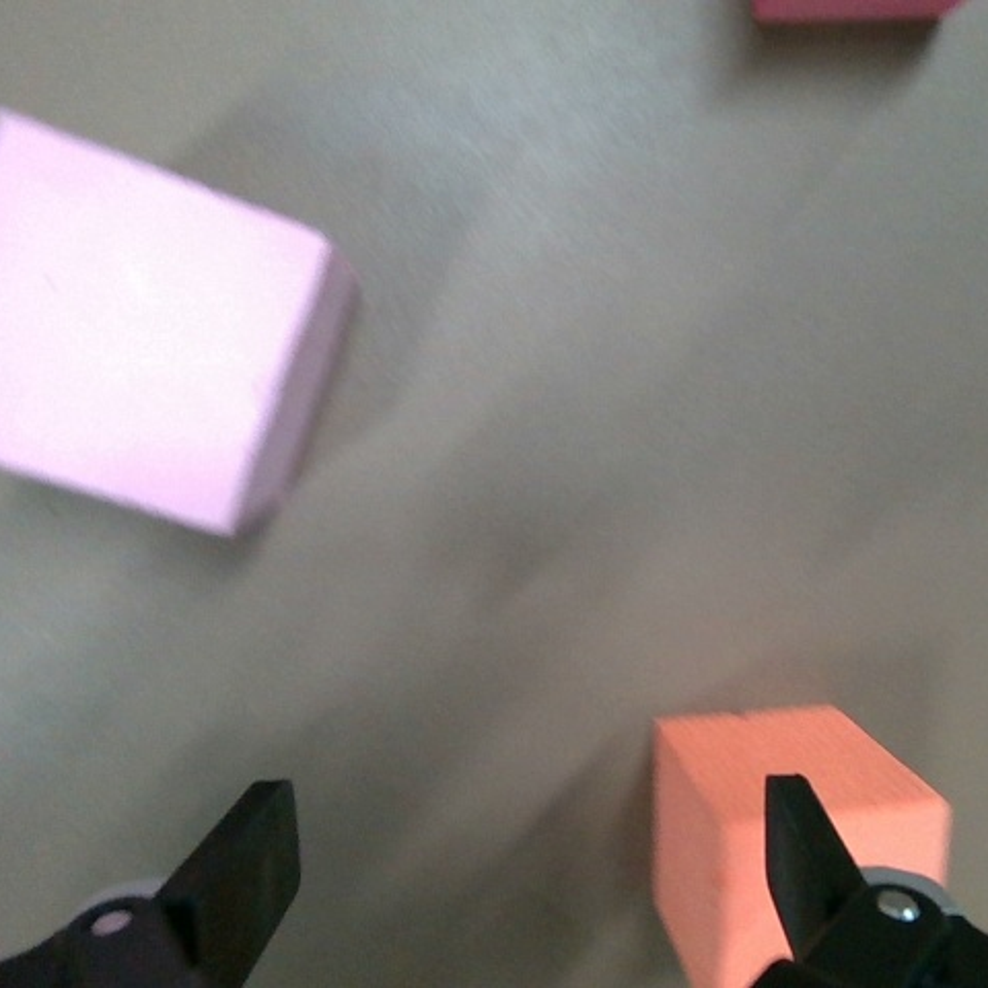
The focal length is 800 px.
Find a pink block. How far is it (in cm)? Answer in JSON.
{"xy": [134, 338], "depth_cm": 15.1}
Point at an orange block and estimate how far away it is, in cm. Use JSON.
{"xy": [715, 760], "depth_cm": 22.1}
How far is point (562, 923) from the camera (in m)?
0.25
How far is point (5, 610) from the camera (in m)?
0.21
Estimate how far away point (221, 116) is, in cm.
20.0
